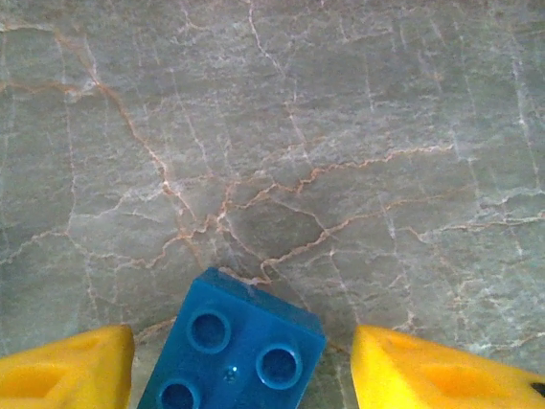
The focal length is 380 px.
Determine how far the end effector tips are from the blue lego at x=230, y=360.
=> 0.5 in
